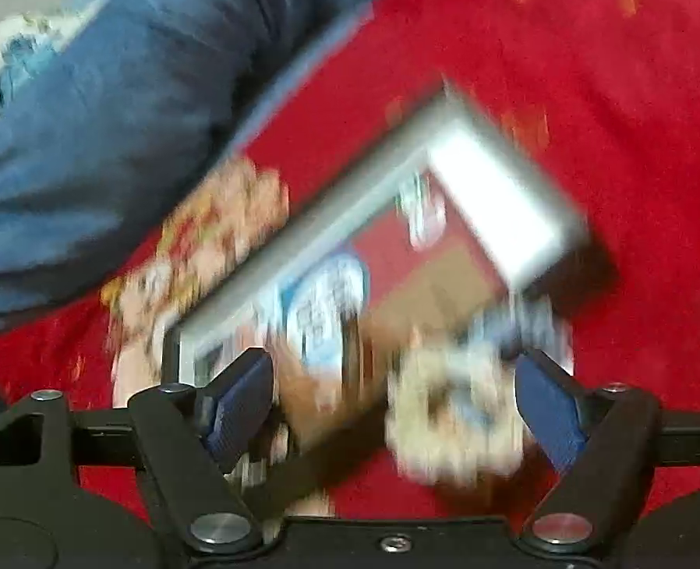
Operator: does the spot at pixel <358, 75> sit closer to the lens than the spot at pixel <641, 439> does
Write 1 for yes and 0 for no.
Robot: 0
Operator: Which one is more in the foreground, the spot at pixel <567, 88> or the spot at pixel <86, 132>?
Robot: The spot at pixel <567, 88>
Operator: the spot at pixel <387, 544> or the spot at pixel <529, 76> nearer to camera
Robot: The spot at pixel <387, 544>
Operator: distance from camera to the spot at pixel <35, 155>? Give it in millimeters.
Robot: 703 mm
Operator: Tell me how far it is between the spot at pixel <86, 132> and the spot at pixel <387, 544>. Give it in millimeters.
Robot: 771 mm
Operator: How distant is the spot at pixel <529, 76> from the spot at pixel <641, 439>? Give it in millimeters.
Robot: 391 mm
Operator: Q: distance between the spot at pixel <35, 155> and the spot at pixel <358, 75>? Give it in millimeters.
Robot: 456 mm
